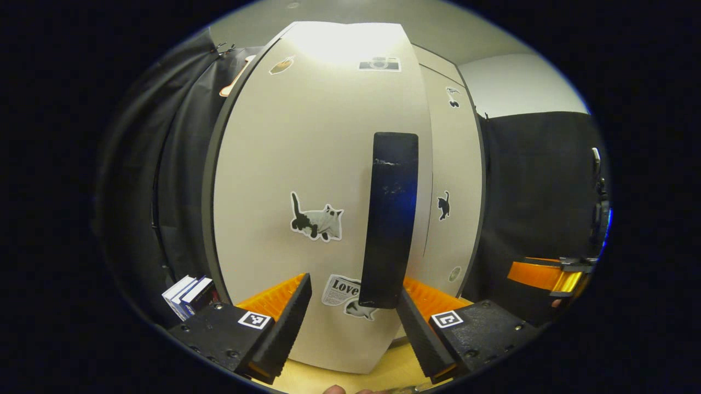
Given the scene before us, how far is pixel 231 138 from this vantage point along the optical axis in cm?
17.2

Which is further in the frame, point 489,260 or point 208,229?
point 489,260

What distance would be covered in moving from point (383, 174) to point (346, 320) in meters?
0.21

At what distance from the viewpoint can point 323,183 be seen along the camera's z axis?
0.18 metres

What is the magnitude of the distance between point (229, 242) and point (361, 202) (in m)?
0.17

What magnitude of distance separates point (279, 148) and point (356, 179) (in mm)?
94

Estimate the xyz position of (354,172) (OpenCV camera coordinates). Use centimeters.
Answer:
(0.5, -3.2, 17.4)

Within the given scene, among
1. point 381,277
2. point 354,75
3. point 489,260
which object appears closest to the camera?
point 381,277

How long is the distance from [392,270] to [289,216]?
119mm

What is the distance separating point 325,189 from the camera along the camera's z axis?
6.95 inches

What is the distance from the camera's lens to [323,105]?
17.2 cm

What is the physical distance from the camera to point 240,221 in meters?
0.18

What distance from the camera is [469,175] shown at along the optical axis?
0.28 meters

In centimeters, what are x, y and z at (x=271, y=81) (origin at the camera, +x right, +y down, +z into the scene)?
(-10.7, -18.6, 16.9)

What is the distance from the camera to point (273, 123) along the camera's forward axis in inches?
6.80

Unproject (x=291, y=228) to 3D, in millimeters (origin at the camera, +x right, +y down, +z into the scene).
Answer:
(-62, 34, 179)

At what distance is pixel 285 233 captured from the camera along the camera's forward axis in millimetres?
179

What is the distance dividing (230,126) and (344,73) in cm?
16.6

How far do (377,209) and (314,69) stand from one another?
221 mm

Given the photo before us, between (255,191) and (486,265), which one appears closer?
(255,191)

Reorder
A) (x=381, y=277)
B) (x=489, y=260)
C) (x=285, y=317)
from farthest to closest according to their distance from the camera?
(x=489, y=260) > (x=381, y=277) > (x=285, y=317)

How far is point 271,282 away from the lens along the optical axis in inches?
7.17

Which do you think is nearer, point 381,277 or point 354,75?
point 381,277
